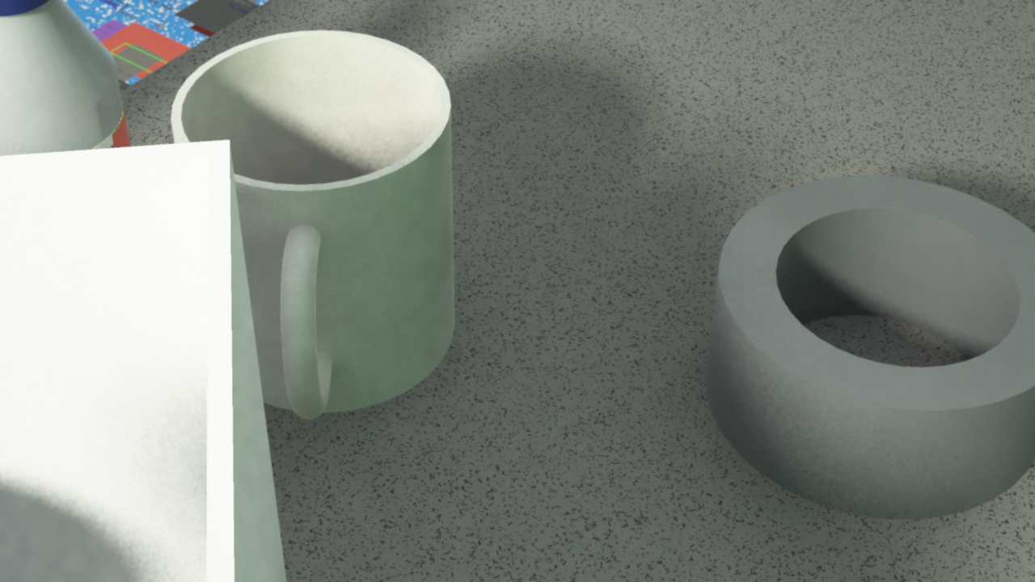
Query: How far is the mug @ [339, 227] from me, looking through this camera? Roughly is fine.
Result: 49 centimeters.
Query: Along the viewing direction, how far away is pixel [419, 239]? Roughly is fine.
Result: 51 centimeters.
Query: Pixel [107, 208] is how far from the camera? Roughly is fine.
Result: 36 centimeters.
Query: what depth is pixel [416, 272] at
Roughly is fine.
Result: 52 centimeters.
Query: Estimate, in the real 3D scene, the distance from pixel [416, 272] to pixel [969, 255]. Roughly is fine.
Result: 18 centimeters.
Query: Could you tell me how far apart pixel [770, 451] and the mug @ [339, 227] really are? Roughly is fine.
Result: 15 centimeters.
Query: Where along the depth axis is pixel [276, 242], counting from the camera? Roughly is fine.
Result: 49 centimeters.
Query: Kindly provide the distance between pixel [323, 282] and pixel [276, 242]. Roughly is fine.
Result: 2 centimeters.
